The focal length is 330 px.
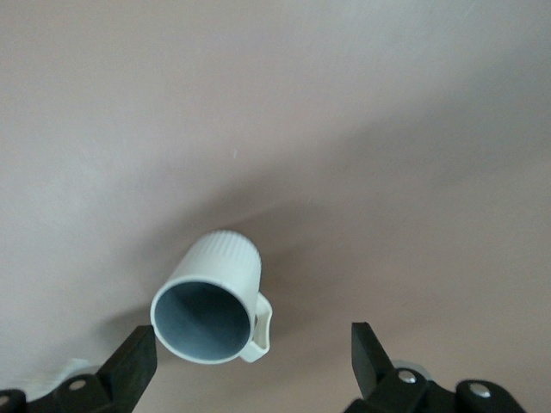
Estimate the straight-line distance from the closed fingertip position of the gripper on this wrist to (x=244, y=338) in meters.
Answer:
0.111

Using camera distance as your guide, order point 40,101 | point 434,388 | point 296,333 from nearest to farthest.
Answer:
point 434,388 < point 40,101 < point 296,333

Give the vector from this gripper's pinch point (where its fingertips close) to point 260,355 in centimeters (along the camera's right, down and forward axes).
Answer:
(-0.4, 6.5, 11.6)

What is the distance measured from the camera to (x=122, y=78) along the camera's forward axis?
28.9cm

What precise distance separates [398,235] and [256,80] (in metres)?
0.198

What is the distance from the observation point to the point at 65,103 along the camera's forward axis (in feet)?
0.976

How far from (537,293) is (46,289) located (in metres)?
0.520

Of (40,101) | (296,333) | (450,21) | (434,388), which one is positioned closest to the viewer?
(434,388)

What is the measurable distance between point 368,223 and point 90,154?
27.2 centimetres

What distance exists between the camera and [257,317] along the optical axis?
32.9 centimetres

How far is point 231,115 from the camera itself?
0.296 m

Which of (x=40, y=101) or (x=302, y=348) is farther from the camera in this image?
(x=302, y=348)

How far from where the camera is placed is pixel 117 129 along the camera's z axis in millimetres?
304

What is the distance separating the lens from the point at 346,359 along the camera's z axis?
0.377 meters

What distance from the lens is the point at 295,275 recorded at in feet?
1.133

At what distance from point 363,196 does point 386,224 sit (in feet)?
0.122

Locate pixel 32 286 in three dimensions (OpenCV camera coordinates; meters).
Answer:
(-0.267, 0.085, 0.359)

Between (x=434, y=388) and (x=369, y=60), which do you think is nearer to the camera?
(x=434, y=388)

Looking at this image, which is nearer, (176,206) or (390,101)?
(390,101)

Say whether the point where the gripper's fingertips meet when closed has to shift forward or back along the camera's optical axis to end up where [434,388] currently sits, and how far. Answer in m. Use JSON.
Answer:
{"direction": "back", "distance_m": 0.060}

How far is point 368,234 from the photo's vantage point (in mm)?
328

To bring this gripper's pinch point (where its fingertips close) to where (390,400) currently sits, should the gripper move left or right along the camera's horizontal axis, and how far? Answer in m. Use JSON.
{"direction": "right", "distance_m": 0.042}

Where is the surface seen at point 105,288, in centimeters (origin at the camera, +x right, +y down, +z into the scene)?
(-18.6, 8.8, 35.8)

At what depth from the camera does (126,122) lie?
0.301 metres

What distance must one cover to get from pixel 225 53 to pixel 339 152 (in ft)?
0.429

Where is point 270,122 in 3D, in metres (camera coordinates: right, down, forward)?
(-0.006, -0.076, 0.297)

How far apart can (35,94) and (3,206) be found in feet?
0.398
